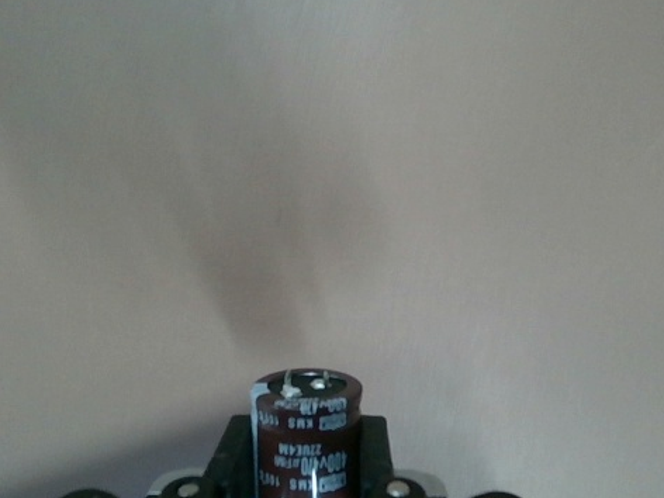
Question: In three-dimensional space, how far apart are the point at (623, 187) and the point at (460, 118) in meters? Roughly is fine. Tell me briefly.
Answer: Roughly 0.07 m.

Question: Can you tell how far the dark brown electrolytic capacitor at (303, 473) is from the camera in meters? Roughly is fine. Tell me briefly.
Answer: Depth: 0.14 m.

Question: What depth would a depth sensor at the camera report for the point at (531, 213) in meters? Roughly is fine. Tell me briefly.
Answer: About 0.23 m.

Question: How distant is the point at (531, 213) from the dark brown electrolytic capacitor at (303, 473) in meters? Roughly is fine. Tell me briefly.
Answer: That's roughly 0.15 m.

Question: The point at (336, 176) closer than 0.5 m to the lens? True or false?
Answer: True

